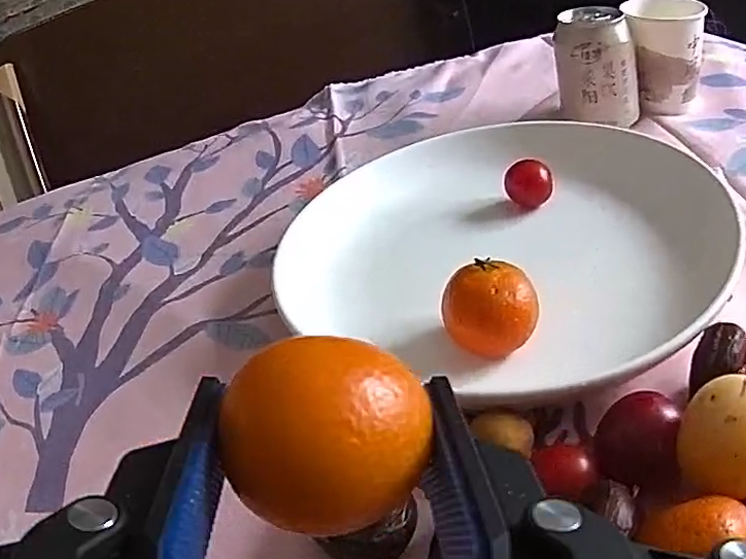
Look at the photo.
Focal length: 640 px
Input: What's the camera's distance to the white oval plate? [meters] Tell me briefly.
Output: Approximately 0.319 m.
Input: depth from camera for the cherry tomato located at (528,182)
[meters] Tell me briefly.
Output: About 0.370 m from the camera.
Input: Teleop here, how wide is the mandarin located at (321,424) so I can set the jaws? [meters] Tell me briefly.
Output: roughly 0.035 m
Input: Next: the mandarin located at (321,424) or the paper cup, which is closer to the camera? Tell me briefly.
Output: The mandarin is the nearer one.
